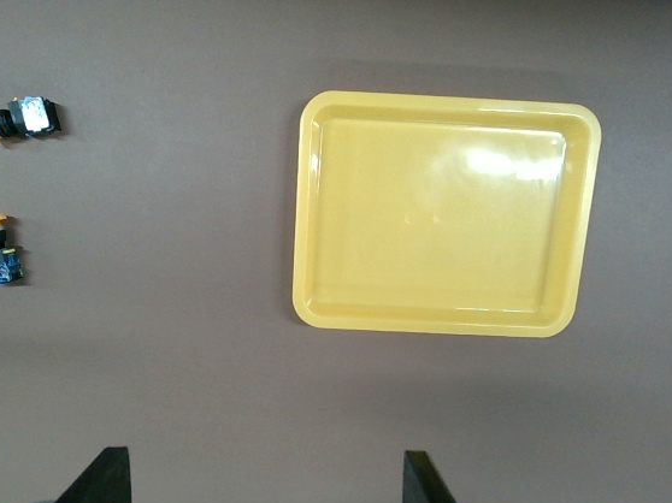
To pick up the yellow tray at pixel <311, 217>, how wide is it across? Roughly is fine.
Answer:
Roughly 34 centimeters.
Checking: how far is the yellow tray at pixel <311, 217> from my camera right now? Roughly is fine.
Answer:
54 centimeters or so.
